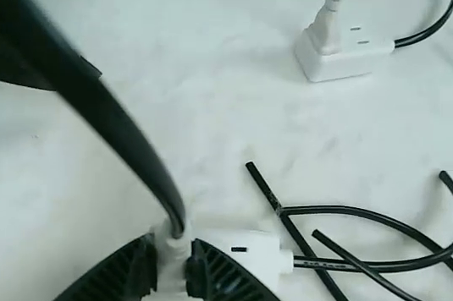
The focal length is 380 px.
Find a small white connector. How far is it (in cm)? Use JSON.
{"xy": [335, 49], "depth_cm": 23.5}
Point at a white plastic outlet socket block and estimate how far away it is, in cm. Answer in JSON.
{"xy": [363, 50], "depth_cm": 24.2}
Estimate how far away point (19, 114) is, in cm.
23.7
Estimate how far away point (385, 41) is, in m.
0.249
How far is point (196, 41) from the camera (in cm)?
28.0
